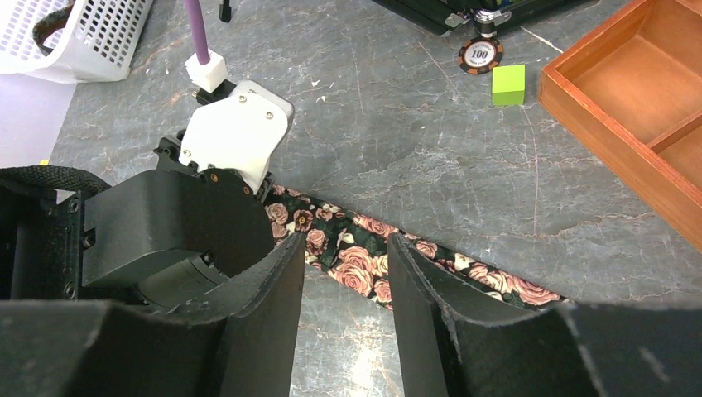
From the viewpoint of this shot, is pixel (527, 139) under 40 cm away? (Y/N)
Y
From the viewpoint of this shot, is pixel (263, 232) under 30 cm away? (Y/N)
Y
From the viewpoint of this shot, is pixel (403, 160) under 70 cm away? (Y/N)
Y
